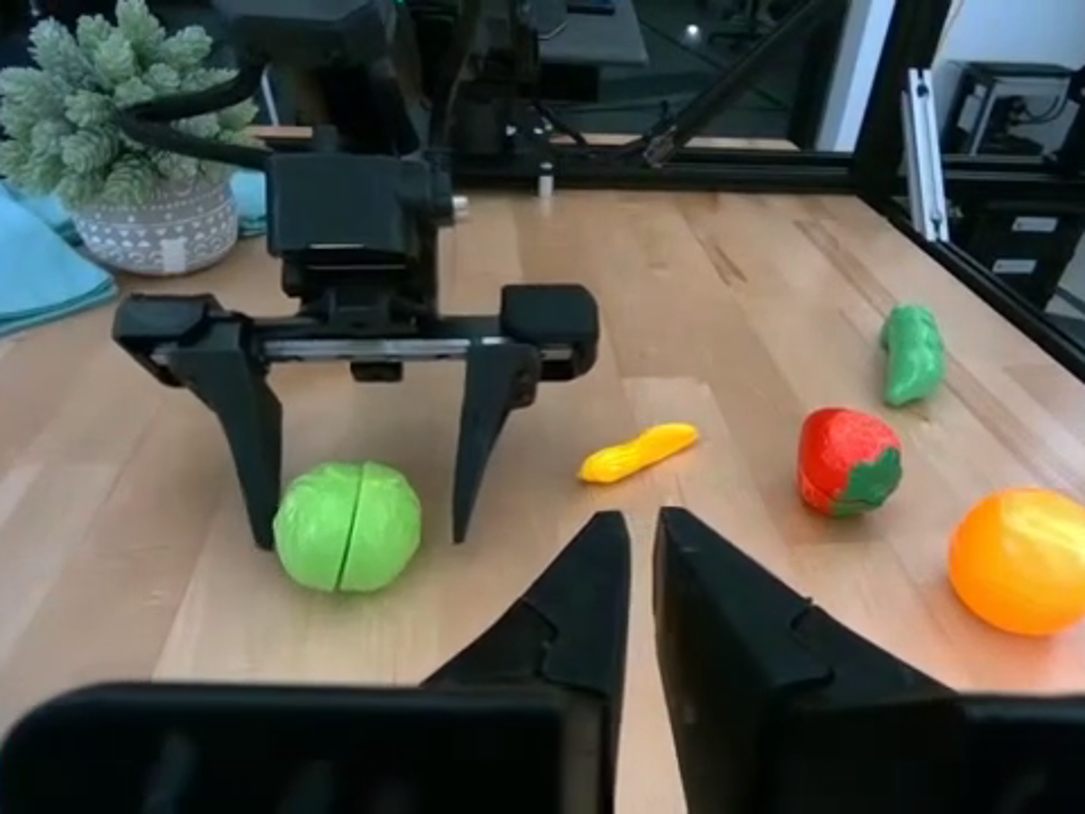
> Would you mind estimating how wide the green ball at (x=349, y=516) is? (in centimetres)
Just about 5.1 centimetres.
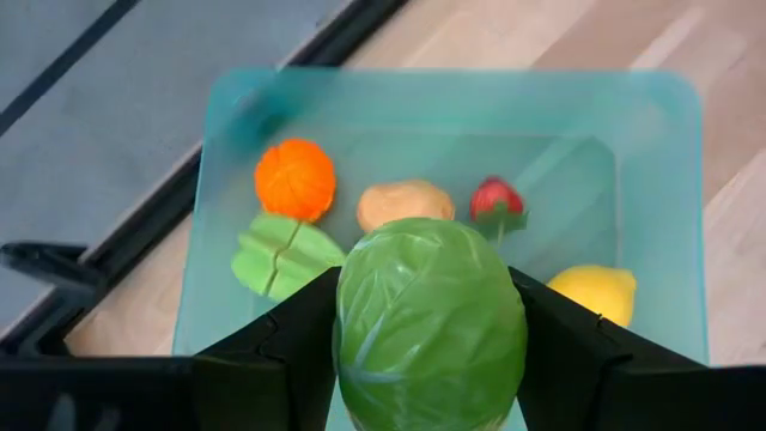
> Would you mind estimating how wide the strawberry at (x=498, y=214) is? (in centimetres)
Just about 3.0 centimetres.
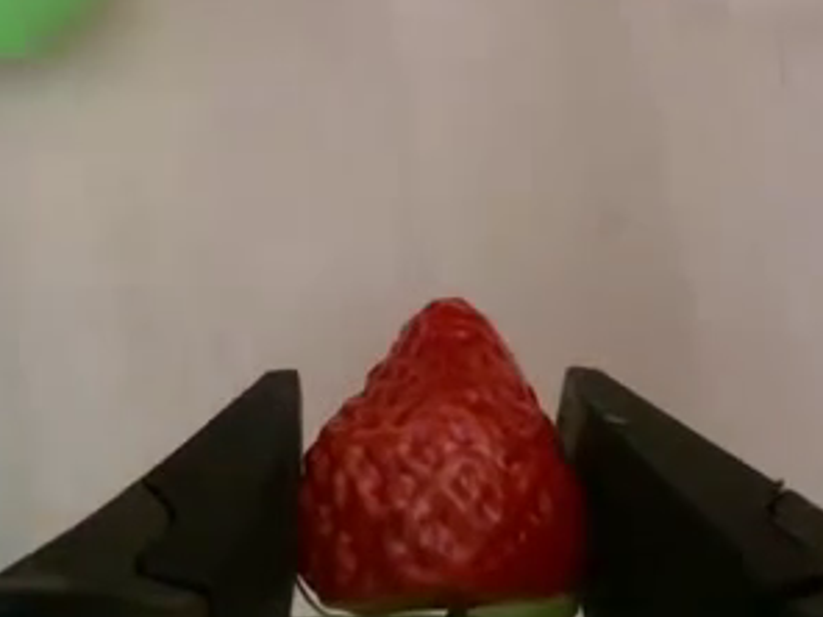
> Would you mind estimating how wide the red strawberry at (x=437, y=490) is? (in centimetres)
Just about 2.4 centimetres.
